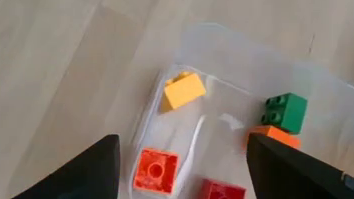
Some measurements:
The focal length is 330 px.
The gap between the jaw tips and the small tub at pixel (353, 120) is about 0.293 m.
